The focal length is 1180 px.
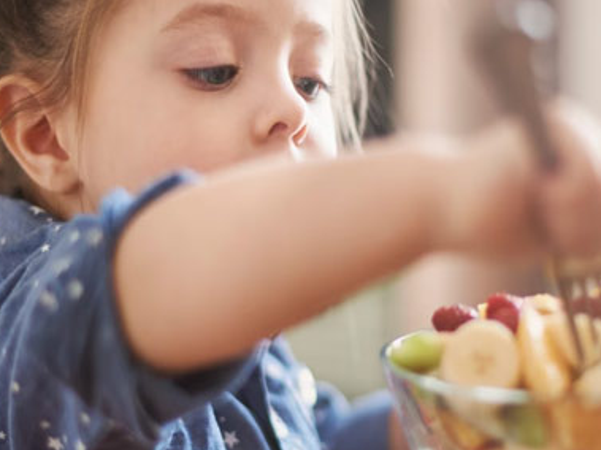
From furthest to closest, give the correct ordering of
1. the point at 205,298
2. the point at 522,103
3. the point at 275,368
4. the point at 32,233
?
the point at 275,368 → the point at 32,233 → the point at 205,298 → the point at 522,103

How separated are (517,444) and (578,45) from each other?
2197mm

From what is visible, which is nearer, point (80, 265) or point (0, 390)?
point (80, 265)

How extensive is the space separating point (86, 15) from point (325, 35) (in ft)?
0.58

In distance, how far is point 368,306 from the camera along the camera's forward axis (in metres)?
3.14

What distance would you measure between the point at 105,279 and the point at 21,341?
0.07 metres

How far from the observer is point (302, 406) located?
40.3 inches

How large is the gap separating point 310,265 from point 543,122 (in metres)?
0.12

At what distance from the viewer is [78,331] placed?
0.55 metres

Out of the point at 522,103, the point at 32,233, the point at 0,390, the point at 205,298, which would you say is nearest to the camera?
the point at 522,103

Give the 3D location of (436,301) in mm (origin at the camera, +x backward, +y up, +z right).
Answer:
(-2854, -187, 332)

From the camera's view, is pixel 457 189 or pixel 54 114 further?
pixel 54 114

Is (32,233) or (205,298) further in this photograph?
(32,233)

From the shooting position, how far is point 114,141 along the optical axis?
0.84 m

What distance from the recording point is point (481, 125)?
283 cm

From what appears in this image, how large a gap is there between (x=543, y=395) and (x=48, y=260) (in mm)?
265

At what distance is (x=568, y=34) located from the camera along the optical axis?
8.61 feet

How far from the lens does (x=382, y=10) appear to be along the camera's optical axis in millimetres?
2900

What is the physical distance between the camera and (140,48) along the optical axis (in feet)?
2.72

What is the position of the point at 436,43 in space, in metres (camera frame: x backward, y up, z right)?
(-2.80, 0.43, 0.32)

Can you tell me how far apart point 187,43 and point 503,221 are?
394 mm

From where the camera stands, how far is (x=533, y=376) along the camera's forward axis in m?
0.51

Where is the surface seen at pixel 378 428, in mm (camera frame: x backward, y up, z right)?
(-1015, -177, 67)
